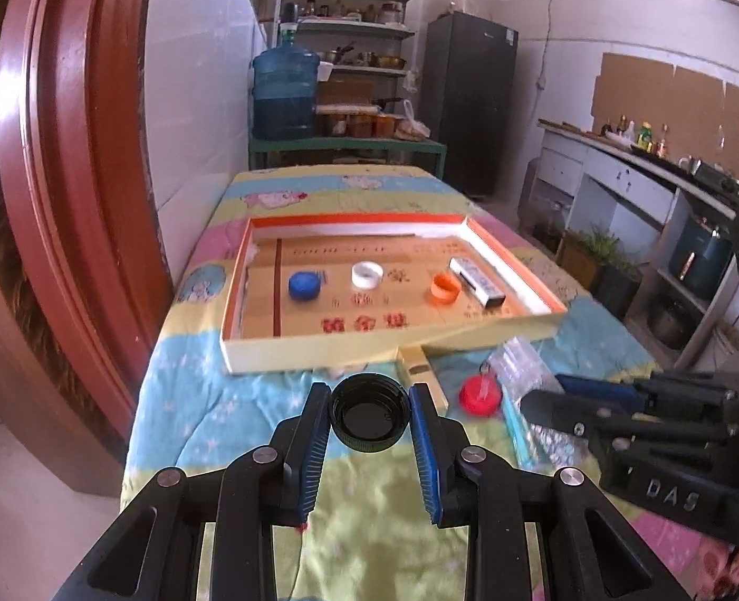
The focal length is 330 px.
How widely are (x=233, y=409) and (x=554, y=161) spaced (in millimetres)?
1723

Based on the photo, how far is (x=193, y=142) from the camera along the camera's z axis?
40.3 centimetres

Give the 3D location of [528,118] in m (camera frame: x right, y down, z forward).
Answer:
(1.212, -1.404, 1.991)

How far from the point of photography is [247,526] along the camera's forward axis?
52 mm

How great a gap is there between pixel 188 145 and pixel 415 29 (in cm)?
227.5

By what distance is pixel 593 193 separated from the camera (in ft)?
4.059

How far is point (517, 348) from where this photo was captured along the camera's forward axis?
16.5 centimetres

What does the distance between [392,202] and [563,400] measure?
0.491 meters

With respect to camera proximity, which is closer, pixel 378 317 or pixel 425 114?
pixel 378 317

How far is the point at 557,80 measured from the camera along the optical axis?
1627 mm

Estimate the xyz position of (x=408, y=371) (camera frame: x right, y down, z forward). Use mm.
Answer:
(27, 50, 224)

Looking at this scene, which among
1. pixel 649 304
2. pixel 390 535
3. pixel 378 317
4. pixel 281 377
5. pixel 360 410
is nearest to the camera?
pixel 360 410

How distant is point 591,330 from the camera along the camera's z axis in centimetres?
30.1

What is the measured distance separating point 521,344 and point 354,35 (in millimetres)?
2671

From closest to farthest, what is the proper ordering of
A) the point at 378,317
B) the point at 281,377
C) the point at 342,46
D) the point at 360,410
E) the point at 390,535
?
the point at 360,410, the point at 390,535, the point at 281,377, the point at 378,317, the point at 342,46

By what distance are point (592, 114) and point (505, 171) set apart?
976 millimetres

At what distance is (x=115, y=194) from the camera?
0.207m

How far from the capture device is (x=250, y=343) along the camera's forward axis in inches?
8.19

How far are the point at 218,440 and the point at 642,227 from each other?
1.772 metres

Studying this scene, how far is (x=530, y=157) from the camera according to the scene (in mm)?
2084

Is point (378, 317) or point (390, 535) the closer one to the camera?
point (390, 535)

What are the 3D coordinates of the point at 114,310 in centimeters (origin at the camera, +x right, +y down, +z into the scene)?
(-24.8, 0.8, 24.6)

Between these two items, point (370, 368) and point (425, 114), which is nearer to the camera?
point (370, 368)
